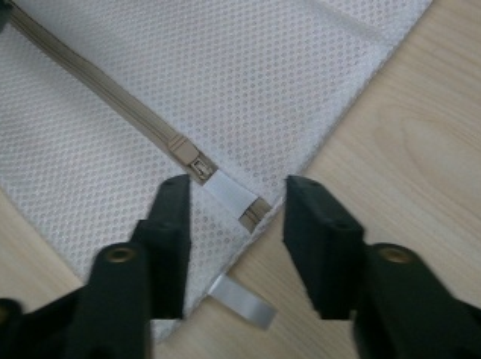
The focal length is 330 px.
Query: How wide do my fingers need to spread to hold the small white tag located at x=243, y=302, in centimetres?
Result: 1.1 centimetres.
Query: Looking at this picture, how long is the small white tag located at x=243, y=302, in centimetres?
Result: 3.0 centimetres.
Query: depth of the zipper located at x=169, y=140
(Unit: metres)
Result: 0.176 metres.
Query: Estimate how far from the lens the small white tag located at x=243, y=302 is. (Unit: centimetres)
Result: 15.1 centimetres.
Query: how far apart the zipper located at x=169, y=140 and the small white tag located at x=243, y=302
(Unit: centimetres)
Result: 8.9 centimetres.
